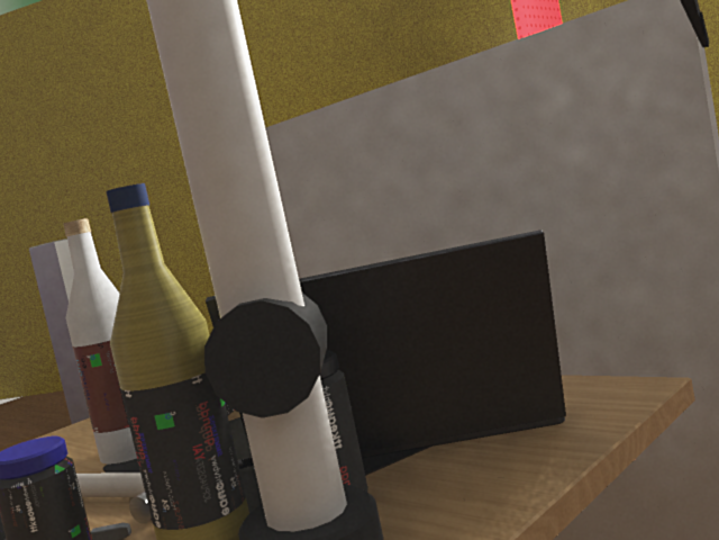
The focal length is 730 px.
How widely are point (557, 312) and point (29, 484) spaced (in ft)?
2.480

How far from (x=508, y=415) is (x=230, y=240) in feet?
1.182

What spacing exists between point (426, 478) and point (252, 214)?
1.008 ft

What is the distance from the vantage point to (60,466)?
0.565 metres

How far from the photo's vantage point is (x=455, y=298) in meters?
0.675

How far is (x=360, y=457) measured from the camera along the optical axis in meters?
0.632

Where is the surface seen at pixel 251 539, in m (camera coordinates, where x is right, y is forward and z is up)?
(-0.078, 0.522, -0.194)

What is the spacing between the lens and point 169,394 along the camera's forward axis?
53.5 cm

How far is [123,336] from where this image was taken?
0.536 meters

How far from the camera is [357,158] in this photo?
125.3cm

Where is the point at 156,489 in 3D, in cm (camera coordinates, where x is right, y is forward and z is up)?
(-15.4, 54.6, -16.7)

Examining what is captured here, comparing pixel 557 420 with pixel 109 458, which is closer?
pixel 557 420

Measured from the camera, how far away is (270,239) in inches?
20.01

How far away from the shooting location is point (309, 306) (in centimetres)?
55.1

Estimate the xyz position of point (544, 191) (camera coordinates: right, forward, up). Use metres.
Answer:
(0.259, 1.042, 0.110)

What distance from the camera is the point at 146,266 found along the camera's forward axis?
54.8 centimetres

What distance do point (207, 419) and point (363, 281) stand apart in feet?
0.644

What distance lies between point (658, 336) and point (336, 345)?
19.86 inches

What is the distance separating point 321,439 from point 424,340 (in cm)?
19.2
